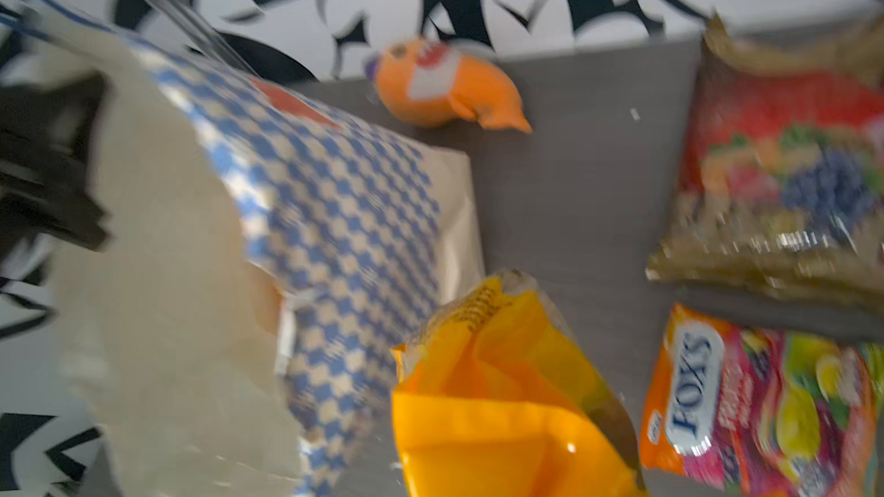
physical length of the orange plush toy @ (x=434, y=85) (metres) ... 0.19
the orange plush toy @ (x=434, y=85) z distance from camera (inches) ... 19
